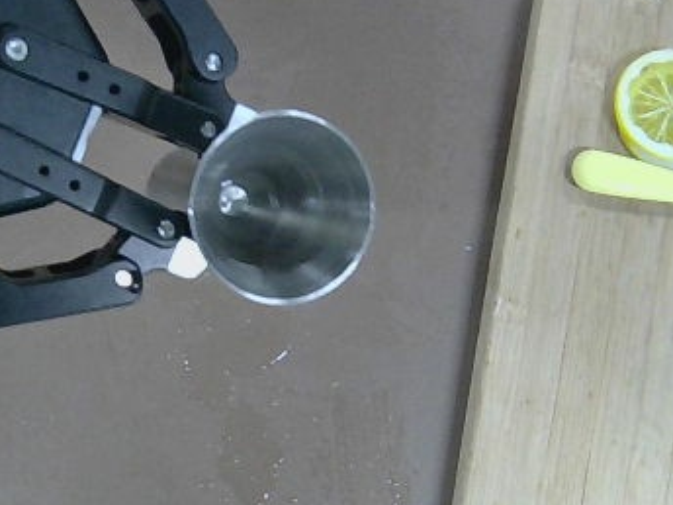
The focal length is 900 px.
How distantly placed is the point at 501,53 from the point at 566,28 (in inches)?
1.39

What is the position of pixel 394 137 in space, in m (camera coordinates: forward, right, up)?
(0.499, 0.031, 0.062)

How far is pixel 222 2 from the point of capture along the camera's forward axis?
19.38 inches

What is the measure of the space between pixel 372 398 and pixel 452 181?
12.6 cm

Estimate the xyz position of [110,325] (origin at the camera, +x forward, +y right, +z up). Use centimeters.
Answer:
(46.5, -11.8, -3.8)

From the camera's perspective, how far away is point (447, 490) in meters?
0.482

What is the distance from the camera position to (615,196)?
49.4 centimetres

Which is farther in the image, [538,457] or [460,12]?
[460,12]

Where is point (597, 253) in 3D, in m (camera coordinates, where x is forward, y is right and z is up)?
(0.490, 0.137, -0.001)

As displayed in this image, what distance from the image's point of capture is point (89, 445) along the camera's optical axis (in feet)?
1.499

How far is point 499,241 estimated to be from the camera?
1.604 ft

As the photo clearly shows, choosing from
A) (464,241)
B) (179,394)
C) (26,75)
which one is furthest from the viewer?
(464,241)

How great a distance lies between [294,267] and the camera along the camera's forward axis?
24.8 cm

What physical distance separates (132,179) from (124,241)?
224 mm

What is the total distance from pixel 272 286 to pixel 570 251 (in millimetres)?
283

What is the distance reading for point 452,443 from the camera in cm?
48.6

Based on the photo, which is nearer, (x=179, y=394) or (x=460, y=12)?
(x=179, y=394)

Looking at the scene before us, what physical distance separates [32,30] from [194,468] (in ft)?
0.941

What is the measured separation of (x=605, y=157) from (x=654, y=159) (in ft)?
0.091

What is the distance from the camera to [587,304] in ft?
1.597

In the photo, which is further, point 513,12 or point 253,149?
point 513,12

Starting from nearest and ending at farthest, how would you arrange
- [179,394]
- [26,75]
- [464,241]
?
1. [26,75]
2. [179,394]
3. [464,241]

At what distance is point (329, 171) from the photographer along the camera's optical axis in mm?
242
